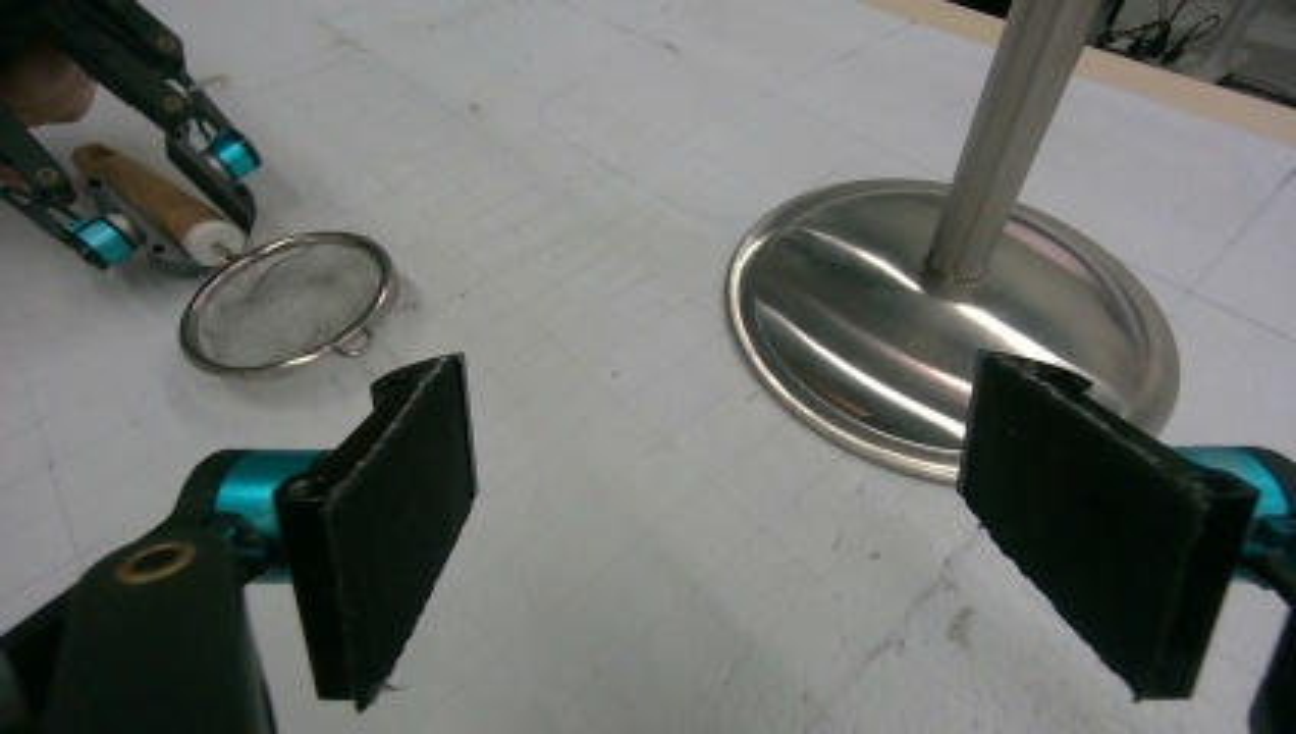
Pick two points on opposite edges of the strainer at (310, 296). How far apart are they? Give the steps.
Actual span ≈ 7.3 cm
Edges: (180, 324), (396, 279)
Apparent span = √((396 − 180)² + (324 − 279)²) = 221 px
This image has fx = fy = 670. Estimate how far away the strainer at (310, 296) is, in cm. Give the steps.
Depth = focal length × actual span / apparent span = 670 × 7.3 / 221 = 22.1 cm
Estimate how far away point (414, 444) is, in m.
0.083
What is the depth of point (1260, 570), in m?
0.065
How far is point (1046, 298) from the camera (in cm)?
22.1
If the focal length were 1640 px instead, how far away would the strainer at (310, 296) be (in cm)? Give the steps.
Depth = focal length × actual span / apparent span = 1640 × 7.3 / 221 = 54.2 cm
